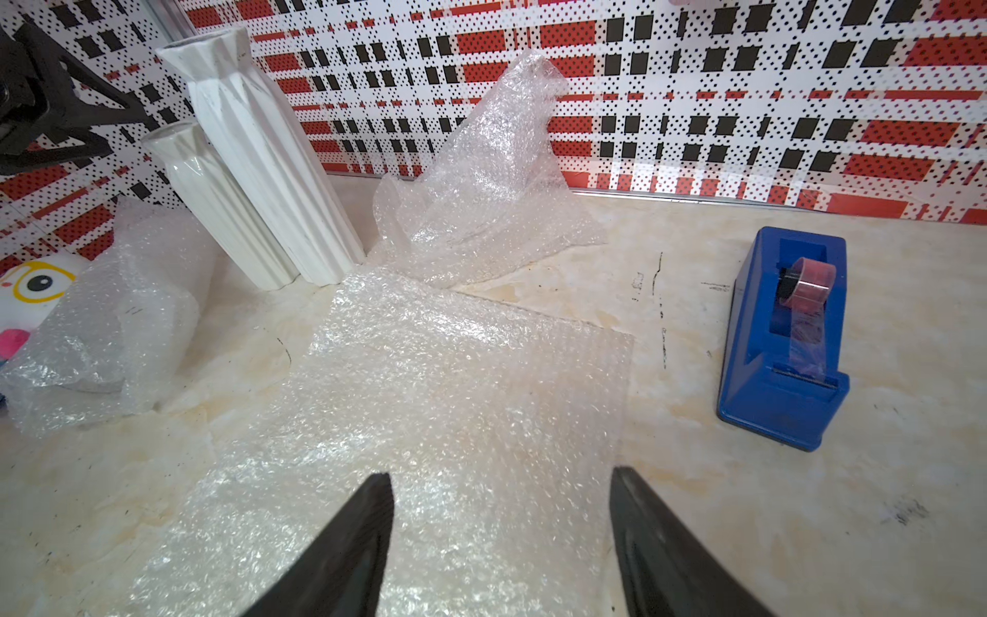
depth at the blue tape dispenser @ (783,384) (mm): 220
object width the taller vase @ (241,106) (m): 0.077
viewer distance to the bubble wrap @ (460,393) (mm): 314
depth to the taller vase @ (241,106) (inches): 11.9
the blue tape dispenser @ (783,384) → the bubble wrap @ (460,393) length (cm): 23.7
